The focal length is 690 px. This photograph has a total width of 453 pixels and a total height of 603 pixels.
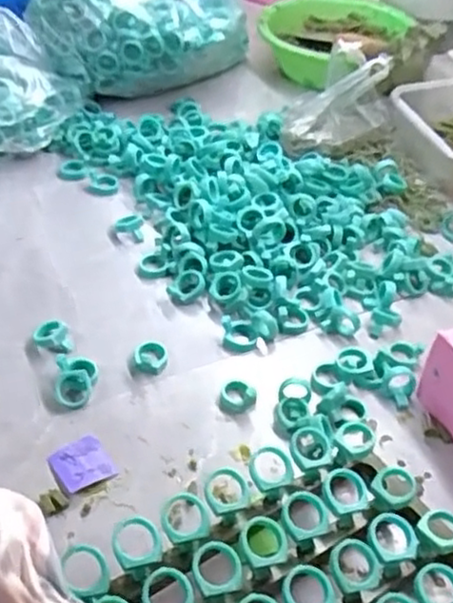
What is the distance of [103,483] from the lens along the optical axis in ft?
1.525

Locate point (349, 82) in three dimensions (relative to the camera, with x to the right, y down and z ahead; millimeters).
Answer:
(128, -229, 746)

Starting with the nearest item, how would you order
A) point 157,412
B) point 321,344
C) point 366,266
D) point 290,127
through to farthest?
point 157,412 → point 321,344 → point 366,266 → point 290,127

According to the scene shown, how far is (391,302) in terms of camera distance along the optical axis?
609 mm

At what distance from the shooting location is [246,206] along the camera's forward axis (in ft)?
2.148

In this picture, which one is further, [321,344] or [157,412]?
[321,344]

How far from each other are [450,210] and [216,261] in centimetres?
25.3

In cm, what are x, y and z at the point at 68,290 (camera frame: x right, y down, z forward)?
(-14.2, -0.9, 60.9)

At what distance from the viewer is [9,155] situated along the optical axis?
0.744m

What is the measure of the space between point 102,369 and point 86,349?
27mm

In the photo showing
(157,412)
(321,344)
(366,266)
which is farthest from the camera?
(366,266)

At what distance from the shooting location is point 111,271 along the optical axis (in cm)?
63.7

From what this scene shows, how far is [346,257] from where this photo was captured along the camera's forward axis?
0.649 meters

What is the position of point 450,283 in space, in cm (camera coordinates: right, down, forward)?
(20.1, -1.5, 63.9)

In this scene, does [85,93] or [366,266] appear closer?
[366,266]

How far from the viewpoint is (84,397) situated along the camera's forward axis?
1.698 ft

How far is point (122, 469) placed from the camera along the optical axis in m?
0.475

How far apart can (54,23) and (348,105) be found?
0.355 m

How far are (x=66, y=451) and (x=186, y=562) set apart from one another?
0.129 m

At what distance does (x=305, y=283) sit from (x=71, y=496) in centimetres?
28.6

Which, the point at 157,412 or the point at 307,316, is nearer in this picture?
the point at 157,412

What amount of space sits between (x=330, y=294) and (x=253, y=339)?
0.081 metres

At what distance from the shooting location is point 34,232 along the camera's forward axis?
67.5 centimetres
